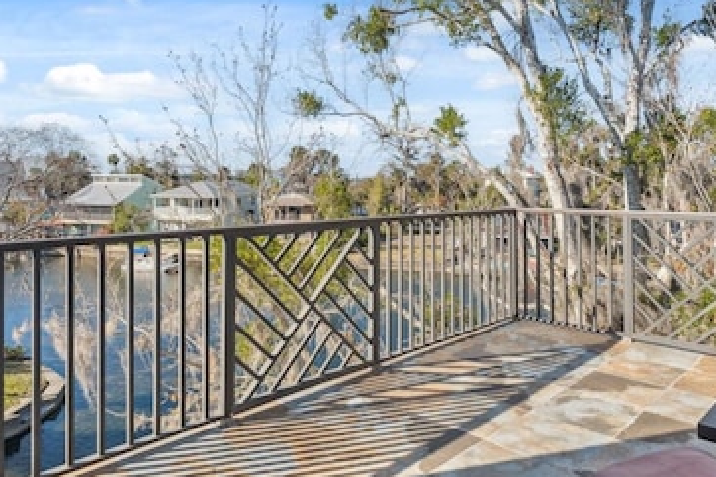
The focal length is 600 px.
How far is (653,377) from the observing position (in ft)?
12.2

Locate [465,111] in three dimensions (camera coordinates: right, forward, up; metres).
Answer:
(1.70, 9.19, 2.00)

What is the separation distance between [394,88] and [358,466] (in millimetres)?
8624

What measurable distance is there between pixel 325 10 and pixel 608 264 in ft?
20.3

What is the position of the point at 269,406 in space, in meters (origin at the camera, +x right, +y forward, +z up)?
(-0.48, 3.40, -0.91)

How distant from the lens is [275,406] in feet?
11.2

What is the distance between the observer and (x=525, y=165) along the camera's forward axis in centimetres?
1016

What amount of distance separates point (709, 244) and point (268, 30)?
25.1ft

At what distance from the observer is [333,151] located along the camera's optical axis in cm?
1132

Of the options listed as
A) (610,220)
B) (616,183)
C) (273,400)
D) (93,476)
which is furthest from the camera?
(616,183)

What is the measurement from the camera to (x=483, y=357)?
417 cm

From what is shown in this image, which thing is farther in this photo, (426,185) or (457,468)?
(426,185)

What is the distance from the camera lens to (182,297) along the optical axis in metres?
2.93

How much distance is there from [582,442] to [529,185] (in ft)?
25.7

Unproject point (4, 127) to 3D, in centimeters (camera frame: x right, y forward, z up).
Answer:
(-745, 1275, 238)

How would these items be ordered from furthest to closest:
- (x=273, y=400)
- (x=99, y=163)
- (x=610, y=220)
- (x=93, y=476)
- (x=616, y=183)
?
(x=99, y=163) > (x=616, y=183) > (x=610, y=220) > (x=273, y=400) > (x=93, y=476)

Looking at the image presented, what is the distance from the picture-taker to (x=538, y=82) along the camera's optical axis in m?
8.42

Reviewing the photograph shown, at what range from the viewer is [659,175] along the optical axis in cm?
867

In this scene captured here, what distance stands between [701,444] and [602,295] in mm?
5802

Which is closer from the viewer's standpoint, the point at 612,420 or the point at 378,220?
the point at 612,420

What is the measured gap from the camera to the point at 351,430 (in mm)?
3082

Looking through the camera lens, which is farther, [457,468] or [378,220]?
[378,220]

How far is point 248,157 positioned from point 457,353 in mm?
7258
